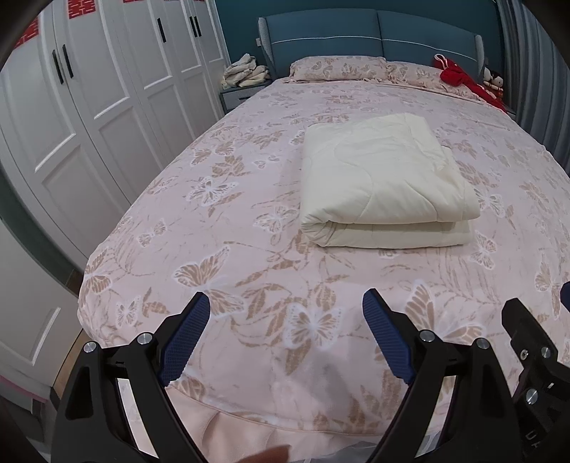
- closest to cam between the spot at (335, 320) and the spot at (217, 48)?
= spot at (335, 320)
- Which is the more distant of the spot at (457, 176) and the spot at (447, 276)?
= spot at (447, 276)
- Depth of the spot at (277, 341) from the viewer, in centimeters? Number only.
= 22.6
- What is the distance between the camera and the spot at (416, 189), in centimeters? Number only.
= 21.5
